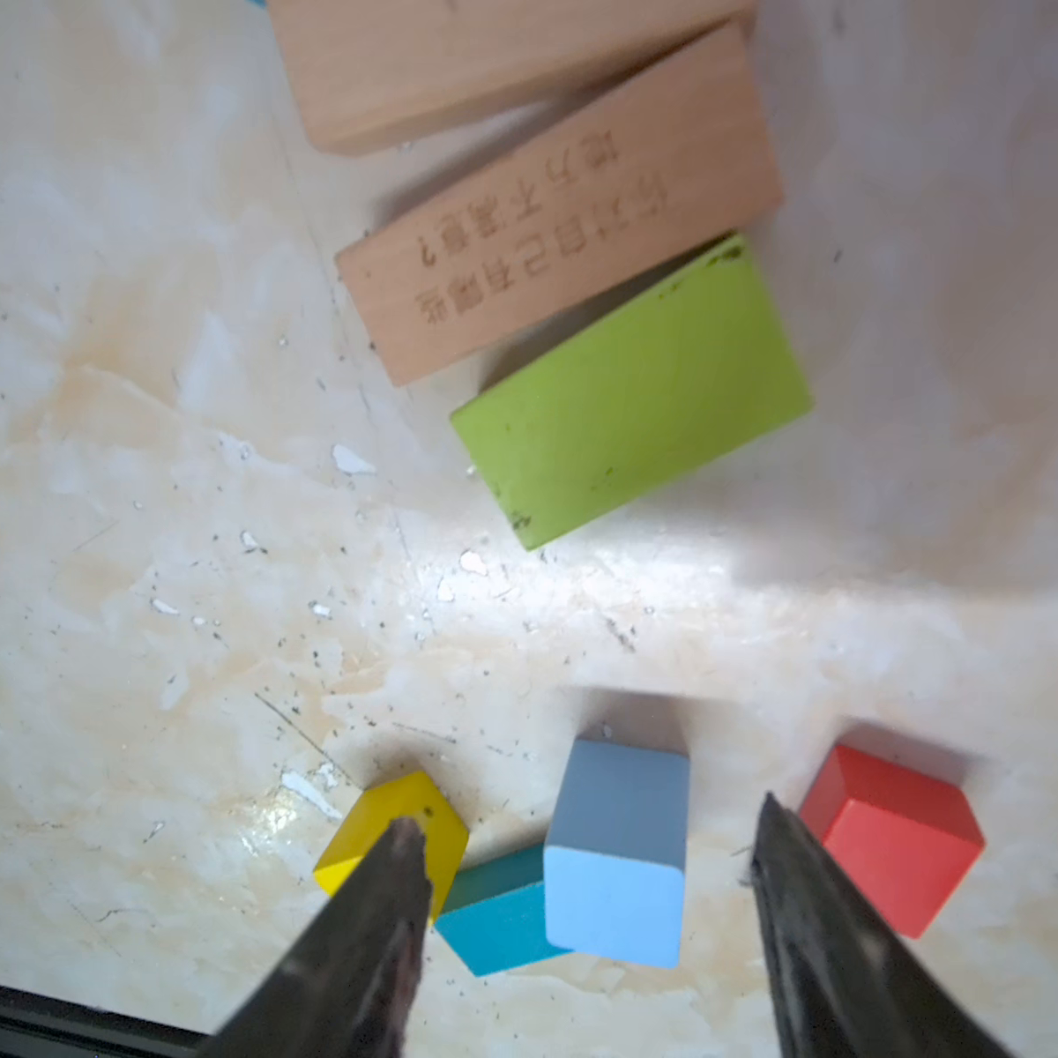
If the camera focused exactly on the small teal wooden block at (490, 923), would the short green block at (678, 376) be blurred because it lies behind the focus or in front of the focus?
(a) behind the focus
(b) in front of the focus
b
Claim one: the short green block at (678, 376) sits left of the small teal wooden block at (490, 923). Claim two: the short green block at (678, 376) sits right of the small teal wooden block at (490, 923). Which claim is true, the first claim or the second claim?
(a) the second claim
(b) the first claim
a
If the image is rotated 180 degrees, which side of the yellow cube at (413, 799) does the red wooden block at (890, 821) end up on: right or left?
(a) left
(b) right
a
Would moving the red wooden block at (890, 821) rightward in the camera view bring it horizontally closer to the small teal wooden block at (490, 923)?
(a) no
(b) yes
a
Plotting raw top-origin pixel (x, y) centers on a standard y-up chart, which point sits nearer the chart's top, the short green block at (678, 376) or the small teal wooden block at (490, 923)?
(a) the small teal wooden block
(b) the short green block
a
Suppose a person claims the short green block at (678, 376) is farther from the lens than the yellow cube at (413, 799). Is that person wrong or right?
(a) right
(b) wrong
b
